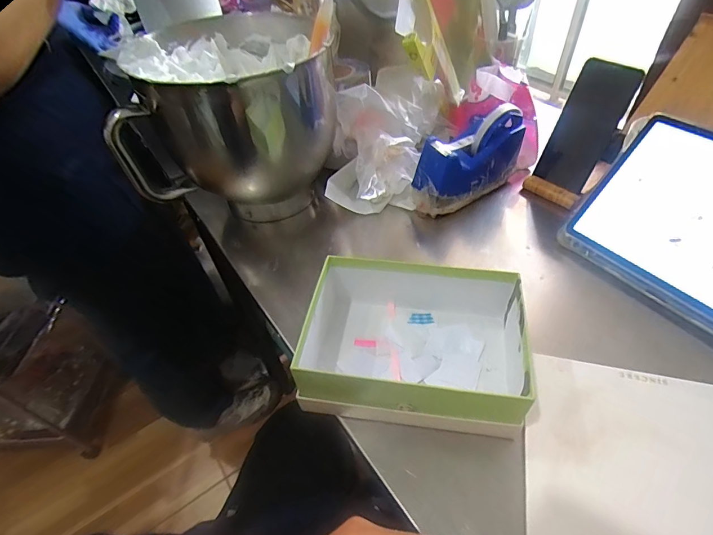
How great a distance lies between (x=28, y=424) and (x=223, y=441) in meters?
0.461

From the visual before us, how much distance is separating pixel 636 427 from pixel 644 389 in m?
0.042

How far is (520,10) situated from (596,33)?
65.28 inches

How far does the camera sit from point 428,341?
0.397 metres

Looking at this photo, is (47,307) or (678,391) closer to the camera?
(678,391)

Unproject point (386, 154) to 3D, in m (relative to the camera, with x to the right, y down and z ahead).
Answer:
(0.042, -0.155, 0.538)

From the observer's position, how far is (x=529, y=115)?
551mm

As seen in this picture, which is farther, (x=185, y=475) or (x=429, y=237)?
(x=185, y=475)

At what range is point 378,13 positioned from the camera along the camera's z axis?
75.8 cm

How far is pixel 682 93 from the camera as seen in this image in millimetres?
534

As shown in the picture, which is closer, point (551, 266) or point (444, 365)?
point (444, 365)

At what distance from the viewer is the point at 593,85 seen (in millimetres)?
485

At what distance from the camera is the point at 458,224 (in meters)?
0.566

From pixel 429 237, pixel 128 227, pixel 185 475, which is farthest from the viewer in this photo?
pixel 185 475

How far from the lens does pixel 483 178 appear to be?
1.740 feet

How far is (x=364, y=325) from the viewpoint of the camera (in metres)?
0.420

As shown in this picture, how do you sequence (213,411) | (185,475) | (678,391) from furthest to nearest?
(213,411), (185,475), (678,391)

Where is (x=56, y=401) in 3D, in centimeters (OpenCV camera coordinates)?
(-78.2, 35.3, 104.7)

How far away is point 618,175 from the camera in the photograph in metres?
0.450

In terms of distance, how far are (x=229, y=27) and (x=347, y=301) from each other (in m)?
0.402

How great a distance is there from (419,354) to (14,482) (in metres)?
1.206

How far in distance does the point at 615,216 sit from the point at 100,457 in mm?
1272

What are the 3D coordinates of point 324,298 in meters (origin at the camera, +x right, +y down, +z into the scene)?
(-0.034, 0.035, 0.426)
